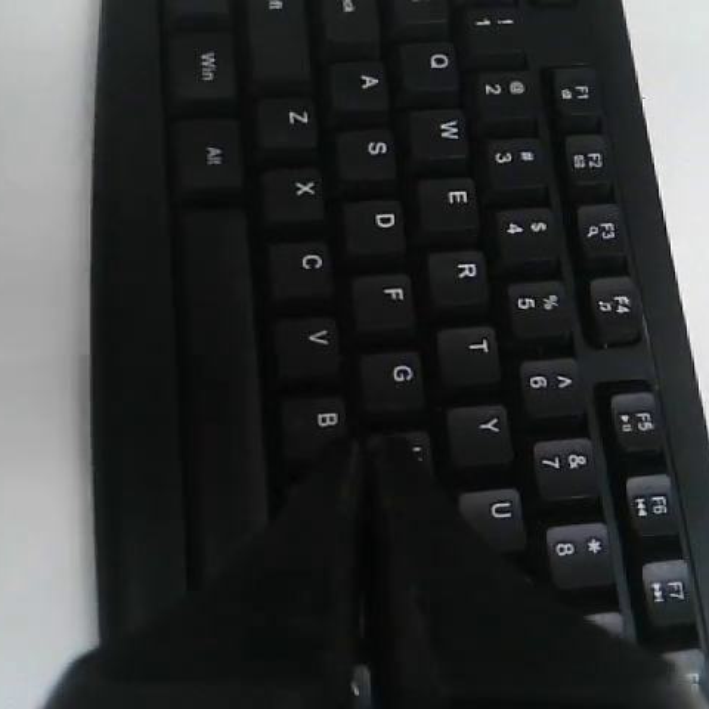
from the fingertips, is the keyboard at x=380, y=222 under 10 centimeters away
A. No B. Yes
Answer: B.
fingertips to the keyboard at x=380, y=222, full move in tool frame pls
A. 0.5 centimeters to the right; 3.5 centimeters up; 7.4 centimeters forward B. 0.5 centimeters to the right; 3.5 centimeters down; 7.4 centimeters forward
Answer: A.
